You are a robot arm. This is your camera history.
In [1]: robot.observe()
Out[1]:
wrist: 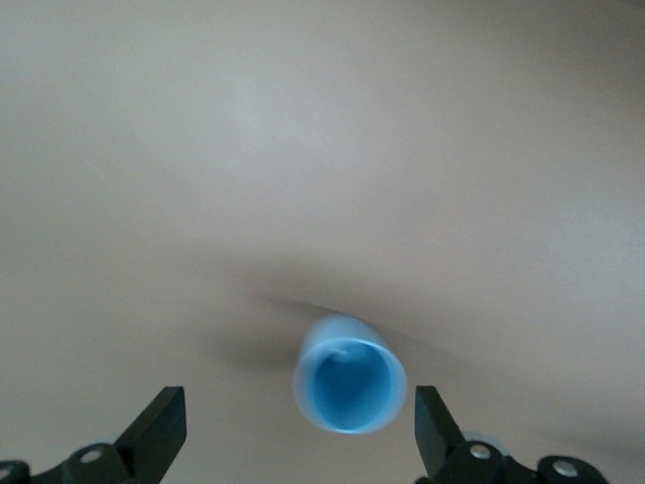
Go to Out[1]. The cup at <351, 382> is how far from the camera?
About 0.392 meters

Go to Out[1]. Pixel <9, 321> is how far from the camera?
About 0.391 meters

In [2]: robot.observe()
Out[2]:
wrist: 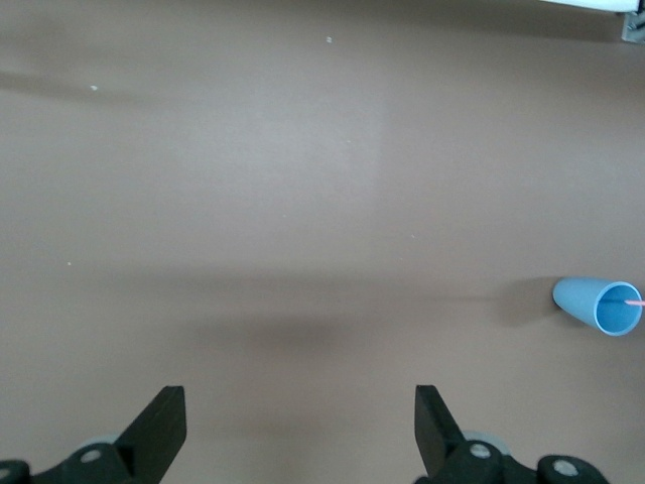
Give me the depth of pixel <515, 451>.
About 0.698 meters

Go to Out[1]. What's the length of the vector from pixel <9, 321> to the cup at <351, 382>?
About 0.350 meters

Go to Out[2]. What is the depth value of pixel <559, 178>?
About 0.628 meters

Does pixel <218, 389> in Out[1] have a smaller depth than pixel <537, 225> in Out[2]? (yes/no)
Yes

